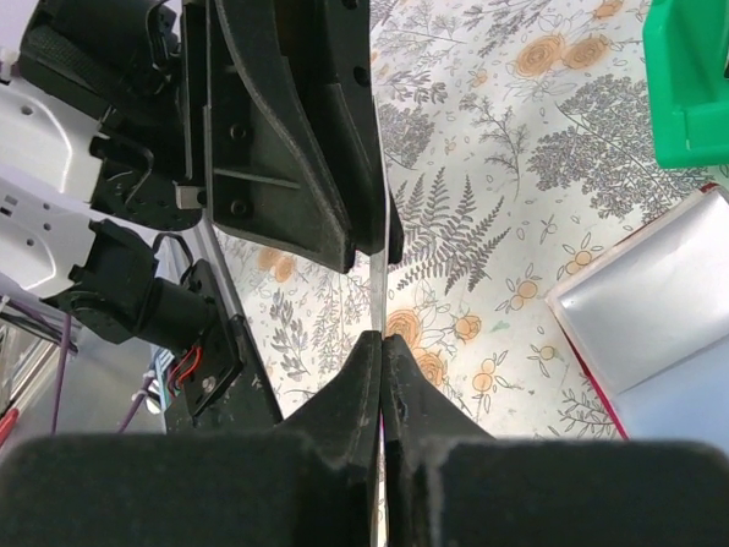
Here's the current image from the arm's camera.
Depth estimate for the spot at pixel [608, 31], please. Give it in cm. Roughly 36.0cm.
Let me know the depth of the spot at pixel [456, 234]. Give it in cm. The depth is 37.2cm.
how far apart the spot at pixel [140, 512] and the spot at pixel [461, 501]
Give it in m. Around 0.019m.
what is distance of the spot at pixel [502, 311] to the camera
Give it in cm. Roughly 31.8cm.
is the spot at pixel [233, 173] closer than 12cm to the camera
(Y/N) N
